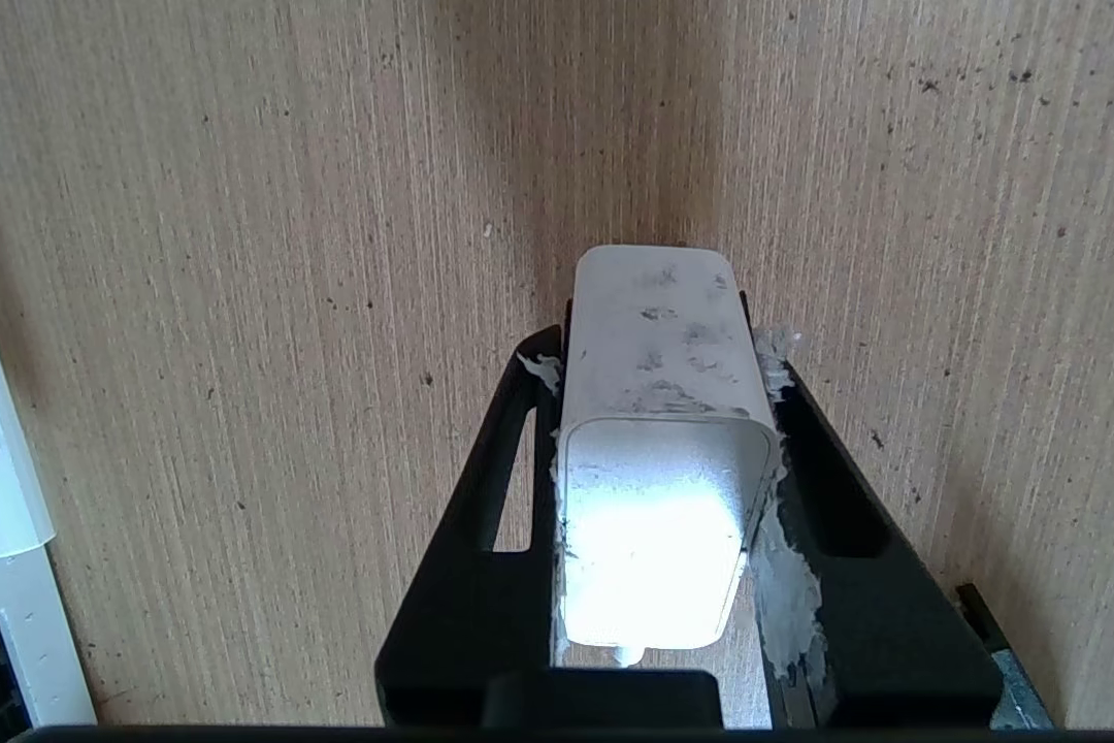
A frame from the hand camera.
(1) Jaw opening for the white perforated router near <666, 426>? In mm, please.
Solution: 30
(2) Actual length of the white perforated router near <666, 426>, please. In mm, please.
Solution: 69
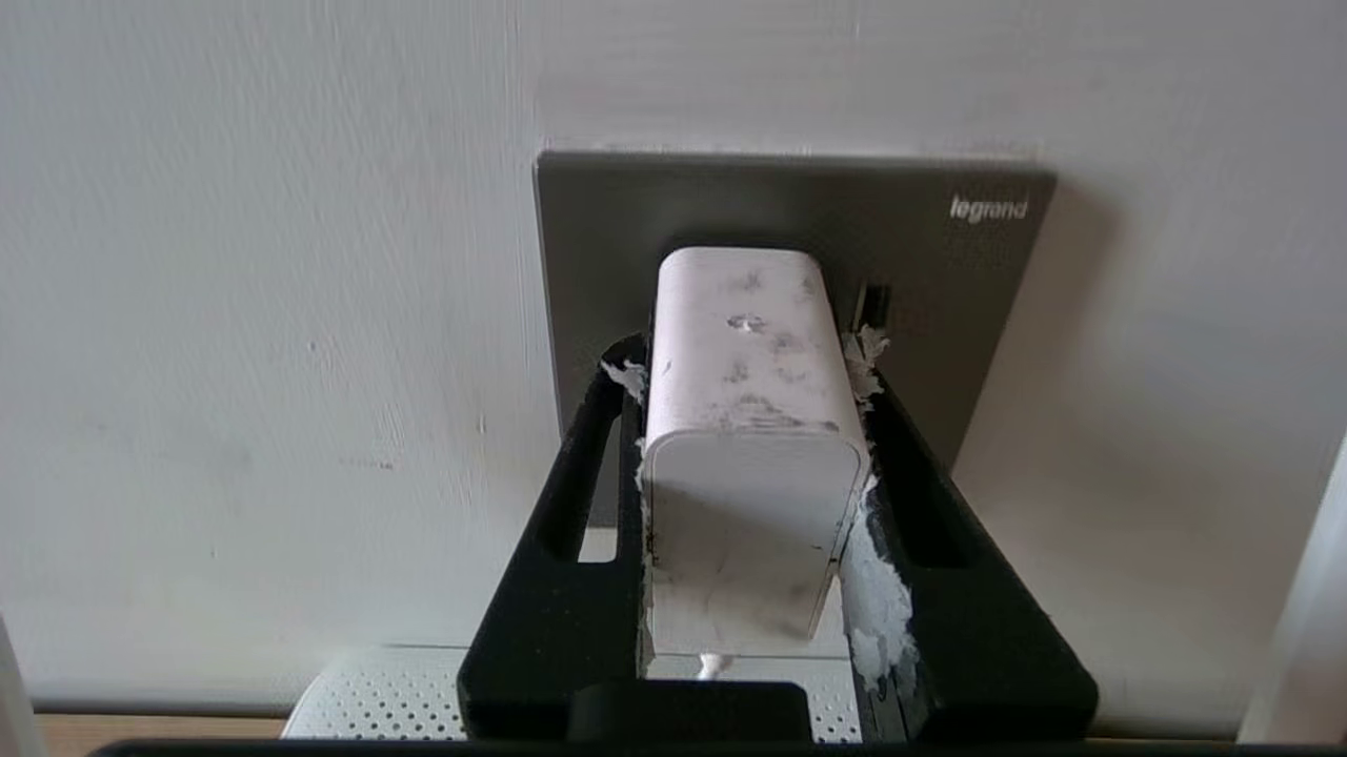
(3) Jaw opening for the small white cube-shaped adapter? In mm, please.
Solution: 28
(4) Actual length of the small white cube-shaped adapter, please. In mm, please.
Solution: 66
